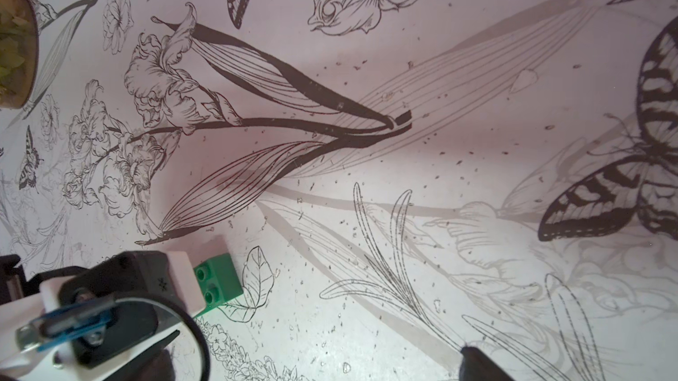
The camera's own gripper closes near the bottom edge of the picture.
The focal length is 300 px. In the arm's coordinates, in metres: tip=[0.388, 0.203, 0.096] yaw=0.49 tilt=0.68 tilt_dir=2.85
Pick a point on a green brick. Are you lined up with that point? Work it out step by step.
Green brick: at (219, 278)
Going straight down, the gripper lands at: (393, 292)
Offset right in the picture: about -0.121 m
Offset up in the picture: about -0.006 m (as if seen from straight overhead; perspective puts the point's pixel above the landing spot)
Picture right, in the arm's axes = (cos(yaw), sin(yaw)) = (cos(0.49), sin(0.49)) = (0.882, 0.471)
Picture up, in the arm's axes = (-sin(yaw), cos(yaw)) = (-0.471, 0.882)
Move = offset right * picture right + offset up * picture up = -0.121 * (0.882, 0.471) + (-0.006) * (-0.471, 0.882) = (-0.104, -0.062) m
New position = tip + move = (0.388, 0.203) + (-0.104, -0.062) = (0.284, 0.141) m
Length of the move = sqrt((-0.104)^2 + (-0.062)^2) = 0.121 m
Lined up (within 0.02 m)? 0.121 >= 0.02, so no
